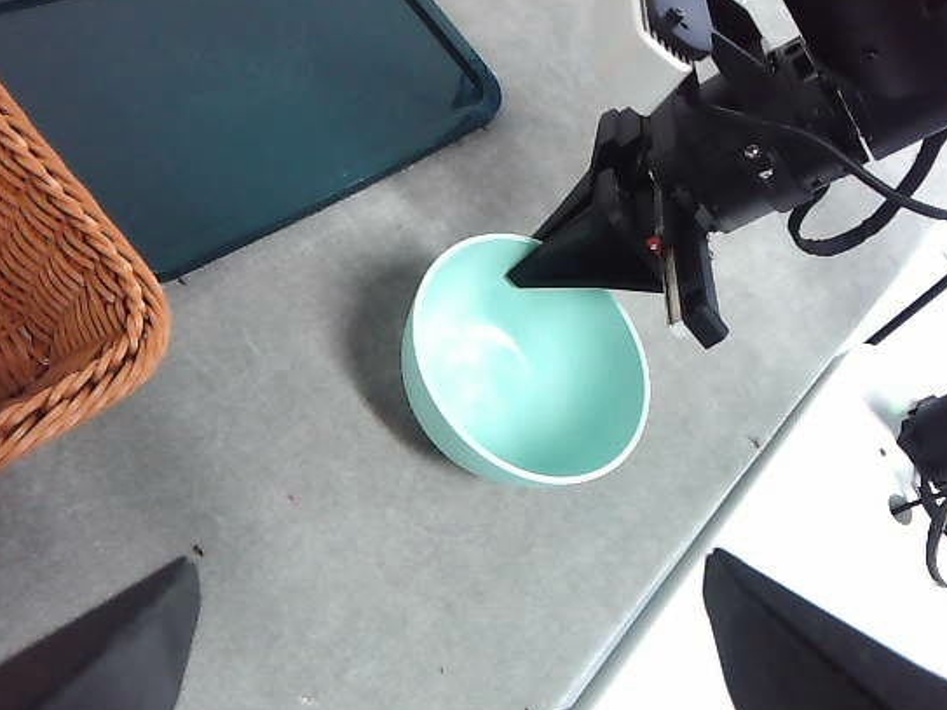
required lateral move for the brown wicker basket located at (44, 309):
left
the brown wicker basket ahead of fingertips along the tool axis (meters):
0.189
